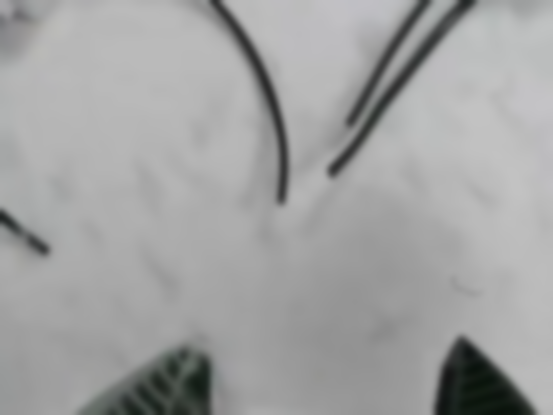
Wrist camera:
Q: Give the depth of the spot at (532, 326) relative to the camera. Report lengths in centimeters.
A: 25.4 cm from the camera.
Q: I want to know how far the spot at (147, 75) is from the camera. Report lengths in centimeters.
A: It's about 24.7 cm away.
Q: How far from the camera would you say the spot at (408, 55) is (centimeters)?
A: Estimated at 25.7 cm.
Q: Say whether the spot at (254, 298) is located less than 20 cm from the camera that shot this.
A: No.
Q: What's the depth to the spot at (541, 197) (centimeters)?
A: Looks like 25.8 cm.
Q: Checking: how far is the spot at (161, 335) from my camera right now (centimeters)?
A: It's about 24.0 cm away.
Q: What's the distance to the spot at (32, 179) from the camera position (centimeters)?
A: 24.0 cm.
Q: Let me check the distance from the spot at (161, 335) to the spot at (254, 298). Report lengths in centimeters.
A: Somewhere around 3.9 cm.
